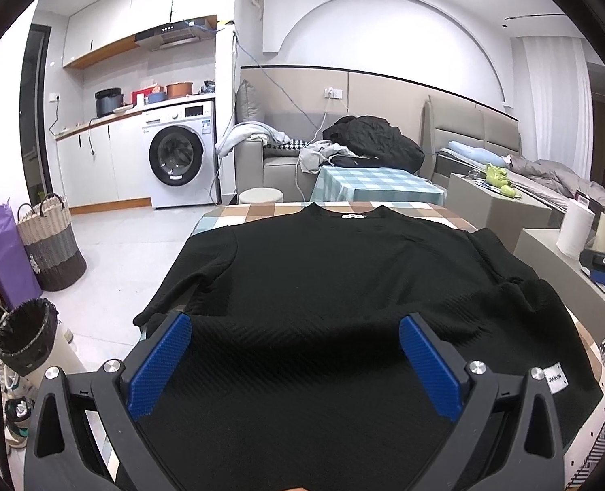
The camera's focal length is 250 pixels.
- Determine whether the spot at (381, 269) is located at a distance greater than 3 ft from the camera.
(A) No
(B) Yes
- (A)
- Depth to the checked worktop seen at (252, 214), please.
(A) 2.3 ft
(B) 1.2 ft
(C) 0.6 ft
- (A)
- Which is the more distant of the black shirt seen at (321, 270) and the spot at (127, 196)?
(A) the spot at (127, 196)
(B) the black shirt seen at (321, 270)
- (A)
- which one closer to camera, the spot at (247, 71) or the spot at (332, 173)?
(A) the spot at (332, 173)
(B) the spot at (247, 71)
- (A)
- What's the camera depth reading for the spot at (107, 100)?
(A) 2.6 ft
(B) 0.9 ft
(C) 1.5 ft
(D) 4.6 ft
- (D)
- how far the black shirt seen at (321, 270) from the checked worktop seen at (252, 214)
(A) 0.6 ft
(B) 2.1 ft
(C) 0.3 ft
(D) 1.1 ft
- (D)
